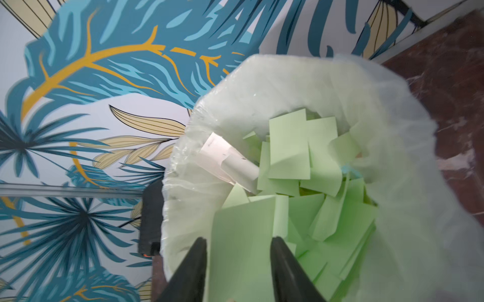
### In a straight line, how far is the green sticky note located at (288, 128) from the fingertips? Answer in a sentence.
The gap is 149mm.

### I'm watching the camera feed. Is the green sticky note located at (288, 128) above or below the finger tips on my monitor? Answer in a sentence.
In the picture, the green sticky note located at (288, 128) is above the finger tips.

